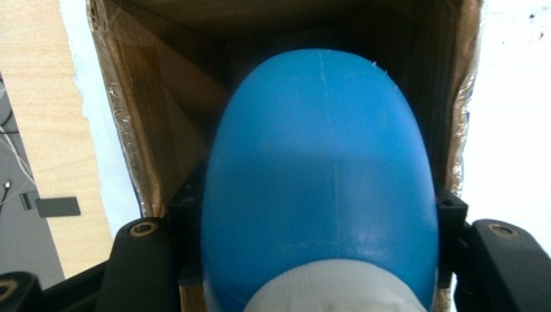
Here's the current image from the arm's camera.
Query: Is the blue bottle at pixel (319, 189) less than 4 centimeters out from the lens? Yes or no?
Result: No.
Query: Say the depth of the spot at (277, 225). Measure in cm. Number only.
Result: 6.4
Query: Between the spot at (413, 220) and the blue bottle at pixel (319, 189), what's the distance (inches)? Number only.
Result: 1.0
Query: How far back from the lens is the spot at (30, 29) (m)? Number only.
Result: 0.256
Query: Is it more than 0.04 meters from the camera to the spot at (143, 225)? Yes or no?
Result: Yes.
